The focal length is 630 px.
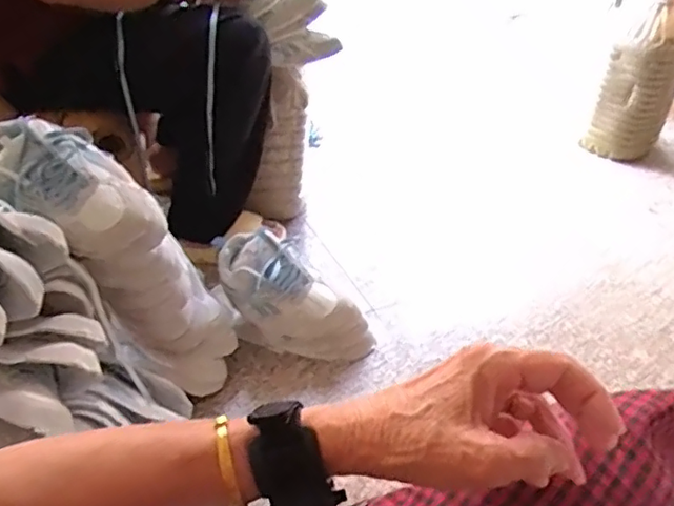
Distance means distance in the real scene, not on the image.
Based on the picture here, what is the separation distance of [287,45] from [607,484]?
94.4cm

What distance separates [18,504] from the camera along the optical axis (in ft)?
0.974

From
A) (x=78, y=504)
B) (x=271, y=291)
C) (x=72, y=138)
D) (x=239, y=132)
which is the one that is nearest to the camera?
(x=78, y=504)

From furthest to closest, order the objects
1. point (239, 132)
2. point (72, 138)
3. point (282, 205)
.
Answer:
1. point (282, 205)
2. point (239, 132)
3. point (72, 138)

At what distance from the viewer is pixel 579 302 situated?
3.902ft

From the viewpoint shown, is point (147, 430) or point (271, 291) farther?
point (271, 291)

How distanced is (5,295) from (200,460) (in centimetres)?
50.3

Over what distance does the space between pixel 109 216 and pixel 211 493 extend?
0.533 metres

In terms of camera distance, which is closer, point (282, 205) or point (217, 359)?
point (217, 359)

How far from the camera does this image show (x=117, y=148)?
105.9 centimetres

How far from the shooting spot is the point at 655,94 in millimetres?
1517

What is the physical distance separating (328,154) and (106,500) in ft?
4.530

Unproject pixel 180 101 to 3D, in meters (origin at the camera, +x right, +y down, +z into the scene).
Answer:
(-0.306, -0.296, 1.218)

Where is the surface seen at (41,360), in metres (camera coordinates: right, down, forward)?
(-0.322, 0.117, 0.678)

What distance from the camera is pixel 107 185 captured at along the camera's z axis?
797 millimetres

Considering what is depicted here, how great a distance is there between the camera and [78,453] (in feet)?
1.032

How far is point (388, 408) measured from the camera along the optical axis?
33.2 cm

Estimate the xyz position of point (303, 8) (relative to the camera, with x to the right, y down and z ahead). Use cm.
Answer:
(-6.1, -44.0, 113.0)

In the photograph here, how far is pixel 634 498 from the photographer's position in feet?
1.249

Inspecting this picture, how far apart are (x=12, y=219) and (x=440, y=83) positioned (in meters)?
1.444

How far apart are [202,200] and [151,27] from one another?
0.385 meters

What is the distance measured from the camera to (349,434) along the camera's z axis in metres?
0.325

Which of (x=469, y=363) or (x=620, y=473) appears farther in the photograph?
(x=620, y=473)
